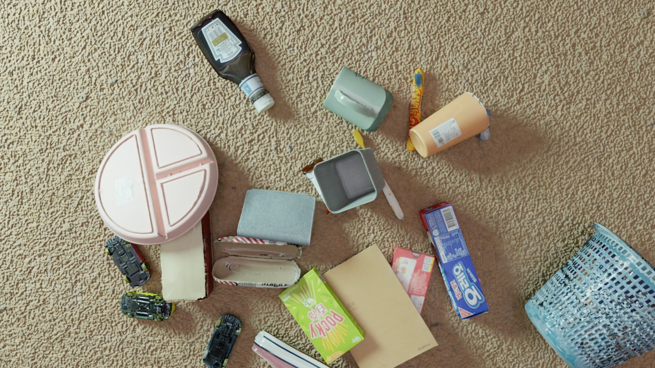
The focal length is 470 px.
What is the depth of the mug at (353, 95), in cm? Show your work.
Edge pixels: (332, 85), (386, 115)
Real size across the line of sight ≈ 10.9 cm
Apparent size = sqrt((386 - 332)^2 + (115 - 85)^2) = 62 px
Distance from the camera = focal length * real size / apparent size = 470 * 10.9 / 62 = 82.6 cm
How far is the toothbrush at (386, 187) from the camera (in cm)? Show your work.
Edge pixels: (354, 128), (402, 219)
Real size across the line of sight ≈ 19.2 cm
Apparent size = sqrt((402 - 354)^2 + (219 - 128)^2) = 103 px
Distance from the camera = focal length * real size / apparent size = 470 * 19.2 / 103 = 87.6 cm
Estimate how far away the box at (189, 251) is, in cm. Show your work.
Edge pixels: (205, 213), (207, 297)
Real size across the line of sight ≈ 15.1 cm
Apparent size = sqrt((207 - 205)^2 + (297 - 213)^2) = 84 px
Distance from the camera = focal length * real size / apparent size = 470 * 15.1 / 84 = 84.5 cm
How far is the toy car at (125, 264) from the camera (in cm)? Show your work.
Edge pixels: (112, 237), (144, 283)
Real size across the line of sight ≈ 10.6 cm
Apparent size = sqrt((144 - 112)^2 + (283 - 237)^2) = 56 px
Distance from the camera = focal length * real size / apparent size = 470 * 10.6 / 56 = 89.0 cm
